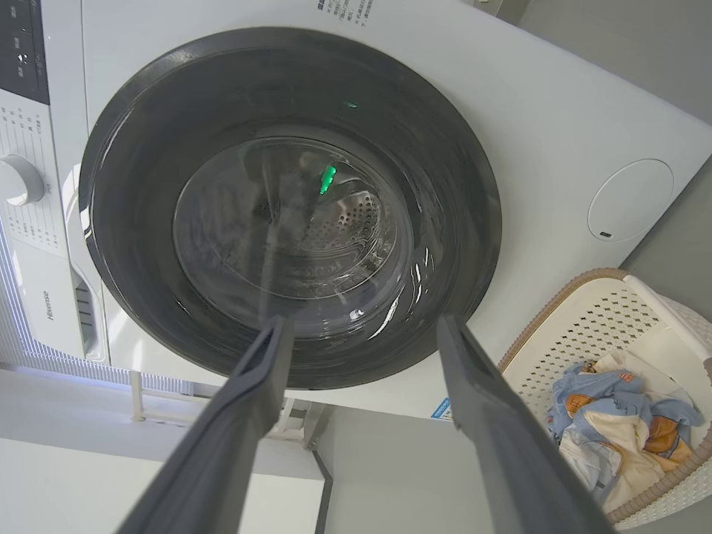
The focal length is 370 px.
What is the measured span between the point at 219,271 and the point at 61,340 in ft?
0.90

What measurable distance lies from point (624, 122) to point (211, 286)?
51.2 centimetres

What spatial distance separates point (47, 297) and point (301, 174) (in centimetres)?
39.0

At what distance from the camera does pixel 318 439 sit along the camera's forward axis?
1761 millimetres

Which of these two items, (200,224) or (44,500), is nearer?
(200,224)

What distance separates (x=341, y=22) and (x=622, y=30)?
568mm

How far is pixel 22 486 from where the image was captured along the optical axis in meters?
1.15

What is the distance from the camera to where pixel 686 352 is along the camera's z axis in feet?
1.29

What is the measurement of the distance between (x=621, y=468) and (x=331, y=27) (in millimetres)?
512

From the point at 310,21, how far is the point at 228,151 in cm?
14.4

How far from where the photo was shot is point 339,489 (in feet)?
4.52

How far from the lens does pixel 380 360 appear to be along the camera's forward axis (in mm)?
513

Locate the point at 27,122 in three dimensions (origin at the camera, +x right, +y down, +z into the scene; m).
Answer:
(-0.333, -0.147, 0.350)

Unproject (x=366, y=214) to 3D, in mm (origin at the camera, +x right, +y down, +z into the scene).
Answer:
(13, -65, 452)

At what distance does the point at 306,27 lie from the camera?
0.994ft

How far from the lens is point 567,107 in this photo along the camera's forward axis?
0.35 meters

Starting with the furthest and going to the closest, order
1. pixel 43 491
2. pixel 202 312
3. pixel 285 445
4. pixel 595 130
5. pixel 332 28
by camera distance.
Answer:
pixel 285 445, pixel 43 491, pixel 202 312, pixel 595 130, pixel 332 28

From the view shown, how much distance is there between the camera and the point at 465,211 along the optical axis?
14.64 inches

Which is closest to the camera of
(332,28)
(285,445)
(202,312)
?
(332,28)

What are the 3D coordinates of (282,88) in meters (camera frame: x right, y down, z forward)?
(-0.061, -0.148, 0.298)

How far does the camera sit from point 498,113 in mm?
352

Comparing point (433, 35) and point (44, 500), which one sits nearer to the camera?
point (433, 35)

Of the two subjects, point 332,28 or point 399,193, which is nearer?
point 332,28
